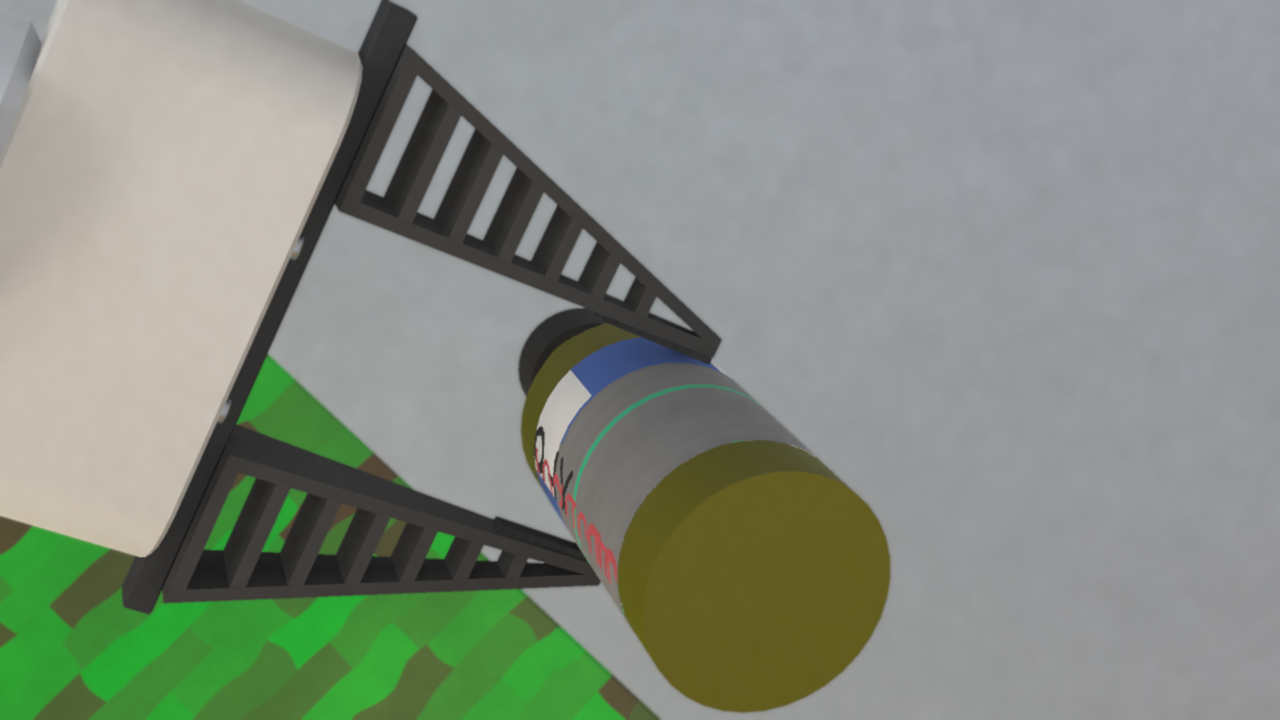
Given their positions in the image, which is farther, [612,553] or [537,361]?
[537,361]

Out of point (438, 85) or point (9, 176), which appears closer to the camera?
point (9, 176)

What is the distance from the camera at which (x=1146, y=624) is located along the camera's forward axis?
142.2 centimetres

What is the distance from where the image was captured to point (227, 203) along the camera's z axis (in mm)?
280

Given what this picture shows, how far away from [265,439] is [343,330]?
123.3 centimetres

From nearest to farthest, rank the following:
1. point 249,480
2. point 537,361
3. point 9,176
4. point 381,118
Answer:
point 9,176 < point 381,118 < point 537,361 < point 249,480

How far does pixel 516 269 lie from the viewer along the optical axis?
31.2cm

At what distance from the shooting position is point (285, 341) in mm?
1530

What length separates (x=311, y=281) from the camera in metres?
1.554

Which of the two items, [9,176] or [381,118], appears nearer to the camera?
[9,176]

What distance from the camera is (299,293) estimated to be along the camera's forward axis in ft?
5.083

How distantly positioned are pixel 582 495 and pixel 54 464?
0.322 ft

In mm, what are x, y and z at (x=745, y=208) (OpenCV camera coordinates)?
(105, -151, 1581)

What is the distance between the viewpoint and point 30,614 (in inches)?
26.36

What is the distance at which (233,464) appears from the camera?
0.303 meters

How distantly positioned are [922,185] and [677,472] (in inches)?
52.98

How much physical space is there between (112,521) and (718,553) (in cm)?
11.2

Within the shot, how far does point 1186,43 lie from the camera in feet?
5.410

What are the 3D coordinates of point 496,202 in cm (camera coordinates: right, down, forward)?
(-14.3, -15.7, 158.5)

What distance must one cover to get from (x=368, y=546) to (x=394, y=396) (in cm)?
120.1

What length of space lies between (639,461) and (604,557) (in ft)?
0.063

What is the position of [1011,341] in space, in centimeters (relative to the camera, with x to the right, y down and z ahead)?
(35.7, -1.8, 152.5)

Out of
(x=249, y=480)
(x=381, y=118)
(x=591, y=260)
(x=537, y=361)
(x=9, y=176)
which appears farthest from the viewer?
(x=249, y=480)
